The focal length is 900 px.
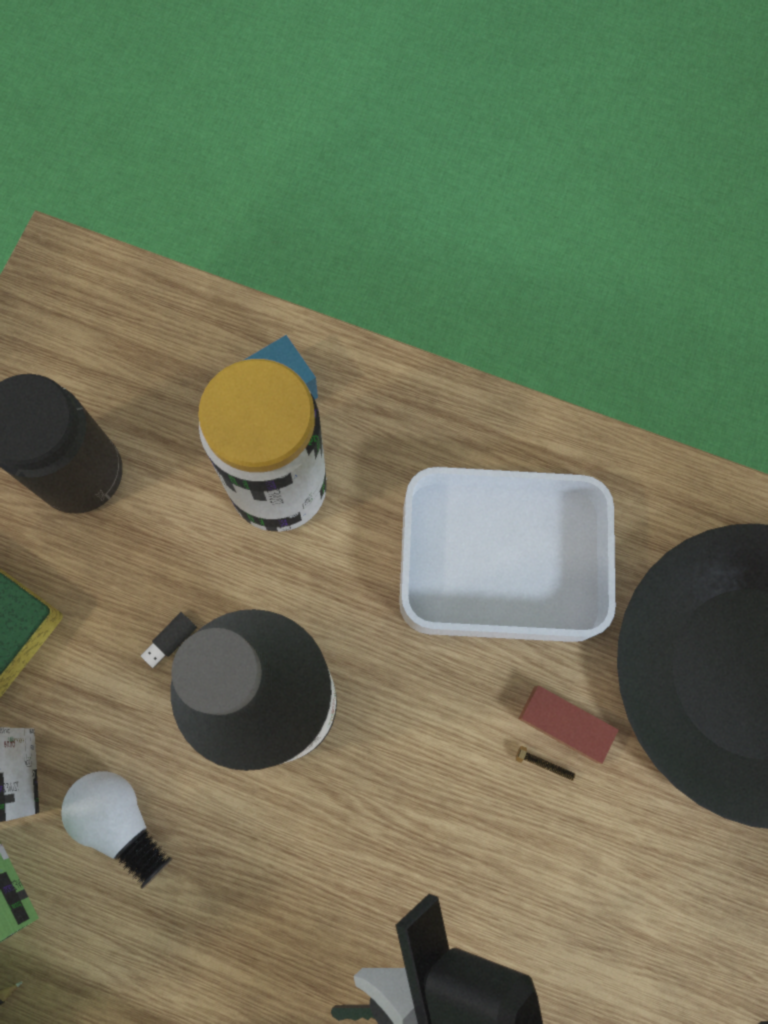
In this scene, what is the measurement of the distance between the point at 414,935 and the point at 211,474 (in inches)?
14.97

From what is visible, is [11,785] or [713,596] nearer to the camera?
[11,785]

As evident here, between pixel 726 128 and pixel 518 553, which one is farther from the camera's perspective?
pixel 726 128

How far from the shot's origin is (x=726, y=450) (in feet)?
4.324

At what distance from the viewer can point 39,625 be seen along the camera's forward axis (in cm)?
59.0

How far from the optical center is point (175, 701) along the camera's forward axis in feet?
1.378

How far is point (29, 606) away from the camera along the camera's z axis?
0.589 m

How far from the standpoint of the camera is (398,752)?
606 mm

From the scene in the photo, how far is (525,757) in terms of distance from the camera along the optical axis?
60.1 centimetres

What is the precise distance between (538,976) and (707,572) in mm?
290

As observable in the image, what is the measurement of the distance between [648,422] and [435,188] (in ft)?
1.613

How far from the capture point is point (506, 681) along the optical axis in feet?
2.034

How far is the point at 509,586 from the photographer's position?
2.077 ft

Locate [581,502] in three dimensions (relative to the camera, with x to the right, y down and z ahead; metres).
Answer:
(0.142, -0.007, 0.650)

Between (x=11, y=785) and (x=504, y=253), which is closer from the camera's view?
(x=11, y=785)

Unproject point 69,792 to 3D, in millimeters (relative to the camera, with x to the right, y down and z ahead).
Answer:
(-195, 174, 560)

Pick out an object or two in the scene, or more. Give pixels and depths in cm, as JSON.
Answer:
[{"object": "jar", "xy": [265, 443], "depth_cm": 49.5}, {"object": "tray", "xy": [507, 555], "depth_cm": 63.9}]

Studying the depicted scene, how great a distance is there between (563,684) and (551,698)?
2.2 centimetres
